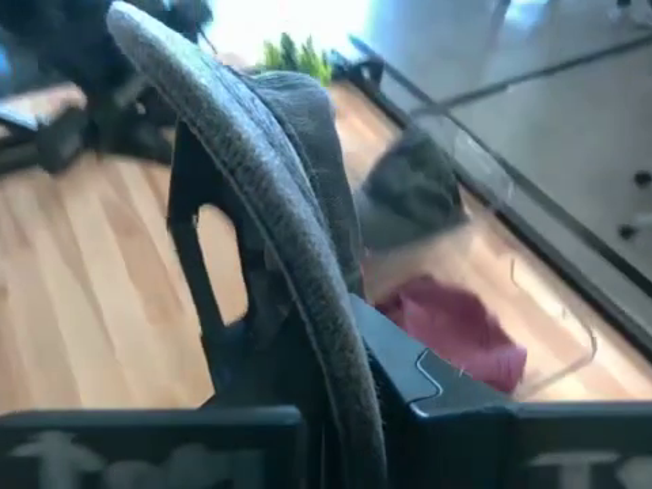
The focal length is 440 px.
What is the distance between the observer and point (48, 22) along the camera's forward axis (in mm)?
285

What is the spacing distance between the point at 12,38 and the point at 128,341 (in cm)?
33.0

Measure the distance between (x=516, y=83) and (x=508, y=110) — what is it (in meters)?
0.279

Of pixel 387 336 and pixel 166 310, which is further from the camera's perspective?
pixel 166 310

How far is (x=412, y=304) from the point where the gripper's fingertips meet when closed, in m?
0.381

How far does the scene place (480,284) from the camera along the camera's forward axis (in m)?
0.596

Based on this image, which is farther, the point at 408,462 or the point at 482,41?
the point at 482,41

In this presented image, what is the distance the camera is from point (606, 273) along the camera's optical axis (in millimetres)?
1758

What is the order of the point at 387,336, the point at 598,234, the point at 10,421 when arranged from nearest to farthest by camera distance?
the point at 10,421 < the point at 387,336 < the point at 598,234

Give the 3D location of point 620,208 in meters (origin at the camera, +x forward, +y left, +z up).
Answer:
(1.985, -1.263, 0.155)

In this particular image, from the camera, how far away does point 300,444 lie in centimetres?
3.5

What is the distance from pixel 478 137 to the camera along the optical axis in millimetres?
2237

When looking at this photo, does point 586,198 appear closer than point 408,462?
No

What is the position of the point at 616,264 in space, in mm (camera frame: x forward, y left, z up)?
(1788, -1123, -77)

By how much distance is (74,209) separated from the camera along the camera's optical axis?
604 mm

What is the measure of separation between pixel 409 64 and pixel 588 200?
1205 mm

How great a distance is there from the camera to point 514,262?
623 millimetres

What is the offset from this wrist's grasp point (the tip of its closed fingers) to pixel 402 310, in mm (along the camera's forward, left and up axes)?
(361, -76, -50)

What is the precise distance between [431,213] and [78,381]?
1.443 feet

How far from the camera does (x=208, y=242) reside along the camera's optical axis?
1.933 feet

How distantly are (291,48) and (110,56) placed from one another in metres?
0.394

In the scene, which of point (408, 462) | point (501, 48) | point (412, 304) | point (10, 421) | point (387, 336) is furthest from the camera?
point (501, 48)

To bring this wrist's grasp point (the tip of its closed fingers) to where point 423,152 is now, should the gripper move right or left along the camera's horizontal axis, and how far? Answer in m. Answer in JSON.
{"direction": "right", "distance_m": 0.121}

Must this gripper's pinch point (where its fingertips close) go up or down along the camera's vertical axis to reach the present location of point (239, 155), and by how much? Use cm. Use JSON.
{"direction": "up", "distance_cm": 3.2}

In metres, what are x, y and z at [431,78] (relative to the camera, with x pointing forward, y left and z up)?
(2.493, -0.577, 0.921)

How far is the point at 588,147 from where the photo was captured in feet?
7.354

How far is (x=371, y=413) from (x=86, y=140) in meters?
0.292
